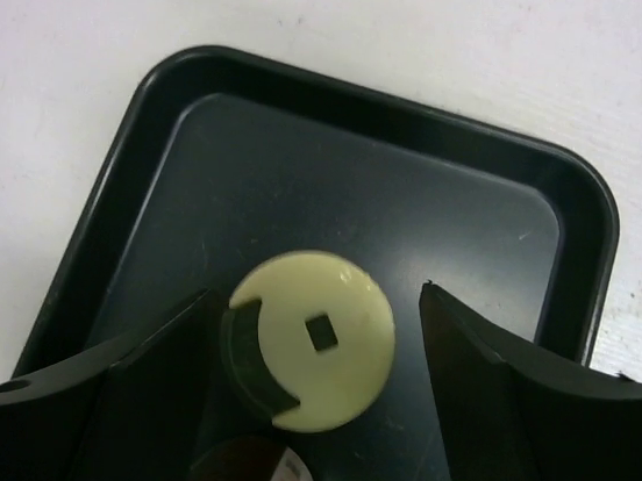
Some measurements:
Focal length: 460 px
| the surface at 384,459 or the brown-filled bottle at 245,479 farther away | surface at 384,459 |
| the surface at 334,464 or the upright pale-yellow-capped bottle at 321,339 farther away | surface at 334,464 |
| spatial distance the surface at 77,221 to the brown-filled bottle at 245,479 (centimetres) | 14.2 |
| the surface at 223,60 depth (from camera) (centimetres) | 22.9 |
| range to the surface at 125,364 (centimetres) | 8.7 |
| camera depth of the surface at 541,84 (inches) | 9.6 |
